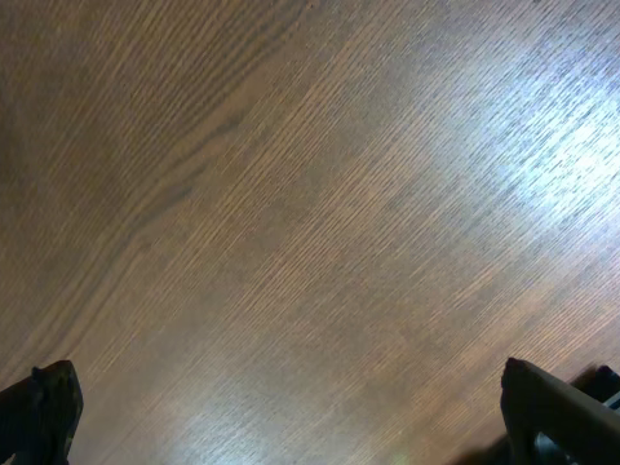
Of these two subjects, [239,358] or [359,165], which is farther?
[239,358]

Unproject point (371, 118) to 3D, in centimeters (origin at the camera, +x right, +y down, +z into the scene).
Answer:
(3.4, -6.4, 23.7)

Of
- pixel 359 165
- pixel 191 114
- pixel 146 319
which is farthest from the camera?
pixel 146 319

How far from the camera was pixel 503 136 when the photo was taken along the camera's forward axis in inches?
9.80

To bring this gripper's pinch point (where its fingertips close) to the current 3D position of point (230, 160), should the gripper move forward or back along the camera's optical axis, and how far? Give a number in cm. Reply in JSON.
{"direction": "forward", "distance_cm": 14.3}

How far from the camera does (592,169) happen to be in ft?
0.861

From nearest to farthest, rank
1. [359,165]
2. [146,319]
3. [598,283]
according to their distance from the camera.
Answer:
[359,165] → [146,319] → [598,283]

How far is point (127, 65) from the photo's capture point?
0.213 m

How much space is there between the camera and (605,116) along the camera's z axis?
0.251 meters

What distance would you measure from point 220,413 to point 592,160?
0.982ft

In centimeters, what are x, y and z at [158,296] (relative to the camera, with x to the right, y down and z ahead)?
(-9.9, 4.2, 26.6)

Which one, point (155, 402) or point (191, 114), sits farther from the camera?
point (155, 402)

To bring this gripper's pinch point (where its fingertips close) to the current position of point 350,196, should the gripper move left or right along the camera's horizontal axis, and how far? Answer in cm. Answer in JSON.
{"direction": "right", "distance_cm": 3.1}

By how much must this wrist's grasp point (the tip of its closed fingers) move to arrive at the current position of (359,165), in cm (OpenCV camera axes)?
(3.5, -7.3, 15.2)

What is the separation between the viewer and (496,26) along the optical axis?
0.226 metres

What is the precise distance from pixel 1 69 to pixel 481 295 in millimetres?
316

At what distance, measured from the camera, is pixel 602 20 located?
0.230 m

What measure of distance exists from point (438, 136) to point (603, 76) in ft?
0.312

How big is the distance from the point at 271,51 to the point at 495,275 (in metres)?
0.200

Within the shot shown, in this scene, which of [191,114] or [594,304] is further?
[594,304]

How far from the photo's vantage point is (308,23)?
0.215 meters

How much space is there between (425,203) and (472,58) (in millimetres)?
83

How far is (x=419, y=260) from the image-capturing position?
0.901 feet

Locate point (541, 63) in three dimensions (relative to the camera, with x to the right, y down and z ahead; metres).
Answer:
(0.126, -0.092, 0.235)

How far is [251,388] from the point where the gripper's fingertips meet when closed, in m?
0.225

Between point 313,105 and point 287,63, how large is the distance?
26mm

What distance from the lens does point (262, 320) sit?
0.923ft
